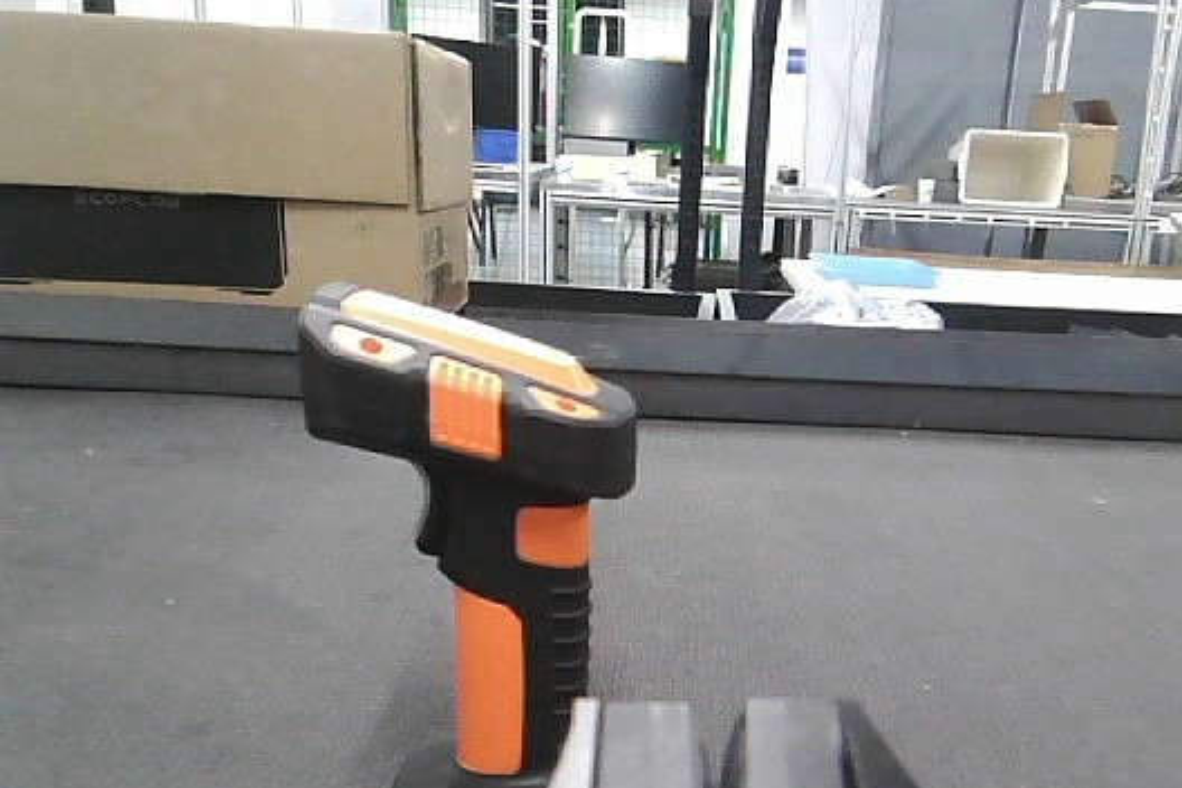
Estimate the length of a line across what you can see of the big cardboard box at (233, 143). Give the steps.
Physical span ≈ 21.8 cm
Edges: (226, 298), (239, 26)
Span in pixels = √((239 − 226)² + (298 − 26)²) = 272 px
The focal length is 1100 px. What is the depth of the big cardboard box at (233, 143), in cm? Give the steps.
Depth = focal length × physical span ÷ span in pixels = 1100 × 21.8 ÷ 272 = 88.2 cm
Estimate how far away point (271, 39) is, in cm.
84.4
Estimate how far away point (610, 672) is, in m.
0.51
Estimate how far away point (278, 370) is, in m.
0.93
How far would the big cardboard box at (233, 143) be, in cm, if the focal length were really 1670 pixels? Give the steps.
Depth = focal length × physical span ÷ span in pixels = 1670 × 21.8 ÷ 272 = 133.8 cm
